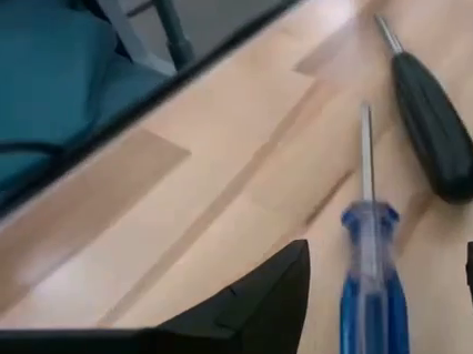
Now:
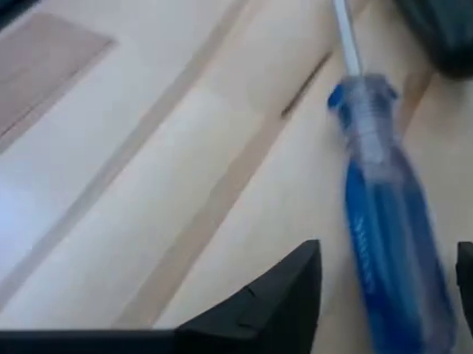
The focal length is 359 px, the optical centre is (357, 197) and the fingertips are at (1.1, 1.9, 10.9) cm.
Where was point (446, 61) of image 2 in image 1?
[442, 190]
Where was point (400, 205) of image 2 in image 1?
[383, 315]
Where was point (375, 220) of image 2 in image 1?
[361, 326]
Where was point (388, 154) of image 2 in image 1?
[381, 270]
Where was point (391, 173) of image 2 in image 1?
[381, 287]
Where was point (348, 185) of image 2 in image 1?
[344, 293]
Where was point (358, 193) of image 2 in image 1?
[349, 303]
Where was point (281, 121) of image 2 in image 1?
[304, 227]
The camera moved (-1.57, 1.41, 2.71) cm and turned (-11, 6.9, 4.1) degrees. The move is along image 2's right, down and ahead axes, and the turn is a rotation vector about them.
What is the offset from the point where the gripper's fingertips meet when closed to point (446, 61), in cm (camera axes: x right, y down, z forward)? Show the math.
Match in image 1: (442, 190)
Lens distortion: small
Without the rotation = (442, 190) rotated by (11, -6.9, -4.1) degrees = (396, 116)
Disparity in y = 116 - 61 = 55 px
Pixels from centre = 116 - 197 = -81 px
Depth = (focal length * move down - pixels from centre * move ahead) / disparity = (359 * 1.41 - (-81) * 2.71) / 55 = (506.19 - (-219.51)) / 55 = 725.7 / 55 = 13.2 cm
Right of the camera = (x - centre x) * depth / focal length = (446 - 357) * 13.2 / 359 = 3.3 cm
Down from the camera = (y - centre y) * depth / focal length = (61 - 197) * 13.2 / 359 = -5.0 cm
Offset = (right, down, depth) - fingertips = (3.3, -5.0, 13.2) - (1.1, 1.9, 10.9) = (2.2, -6.9, 2.3) cm
Between the fingers? no
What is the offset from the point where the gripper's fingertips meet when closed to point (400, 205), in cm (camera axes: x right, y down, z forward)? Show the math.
Match in image 1: (383, 315)
Lens distortion: small
Without the rotation = (383, 315) rotated by (11, -6.9, -4.1) degrees = (345, 242)
Disparity in x = 345 - 400 = -55 px
Pixels from centre = 345 - 357 = -12 px
Depth = (focal length * move right - pixels from centre * move ahead) / disparity = (359 * (-1.57) - (-12) * 2.71) / (-55) = (-563.63 - (-32.52)) / (-55) = -531.11 / (-55) = 9.7 cm
Right of the camera = (x - centre x) * depth / focal length = (400 - 357) * 9.7 / 359 = 1.2 cm
Down from the camera = (y - centre y) * depth / focal length = (205 - 197) * 9.7 / 359 = 0.2 cm
Offset = (right, down, depth) - fingertips = (1.2, 0.2, 9.7) - (1.1, 1.9, 10.9) = (0.1, -1.7, -1.2) cm
Between the fingers? no
